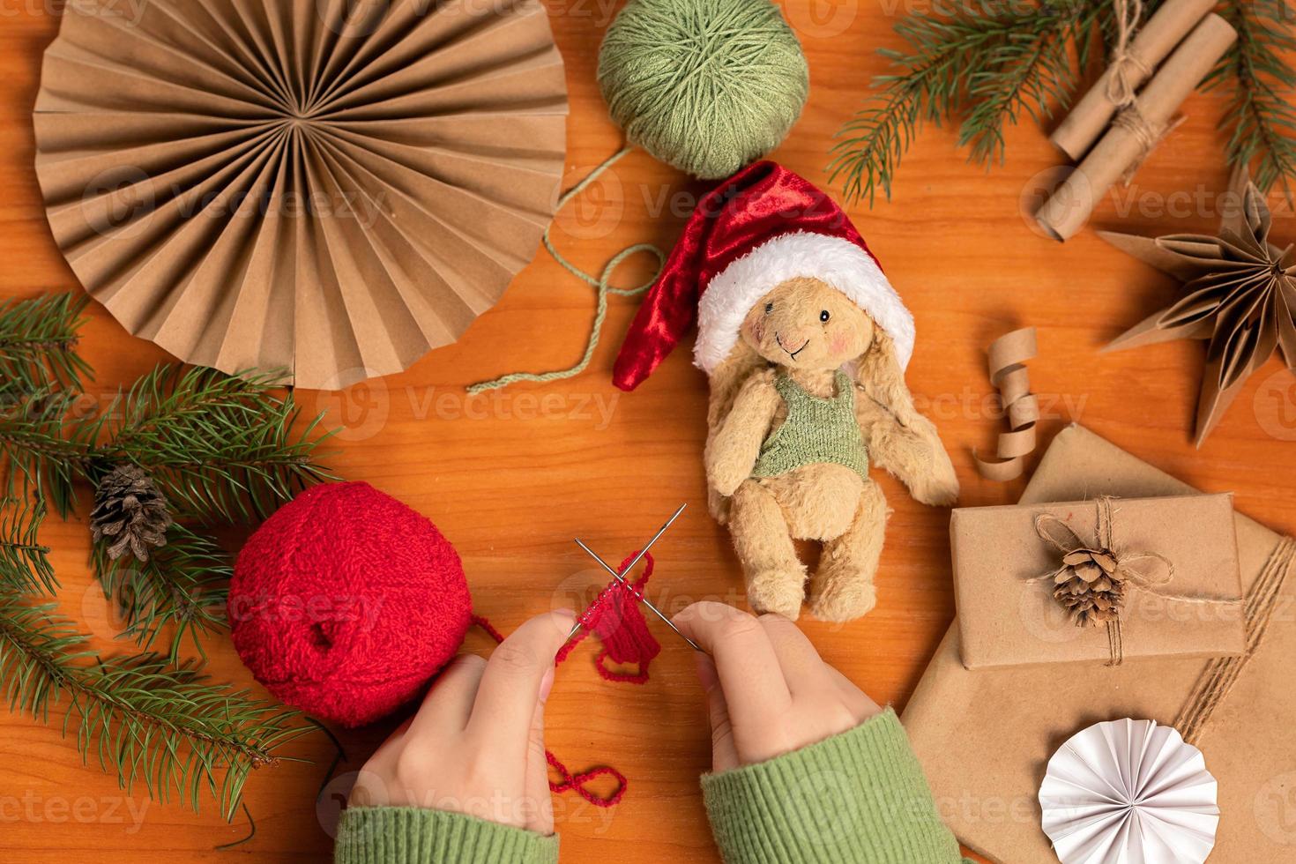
The plush bunny toy: how long? 20.2 centimetres.
If you measured the kraft paper wrapped gift box at x=1134, y=537 with a tape, what would you get along its longest side? 12.4 centimetres.
19 centimetres wide hole, the red santa hat pass or not Yes.
What size is the rolled kraft paper tube at x=1127, y=138 along its longest edge? 13.0 centimetres.
What's the red yarn ball at x=346, y=602's width? 9.5 centimetres.
How far back from the lens is the rolled kraft paper tube at x=1127, y=138? 58.7 centimetres.
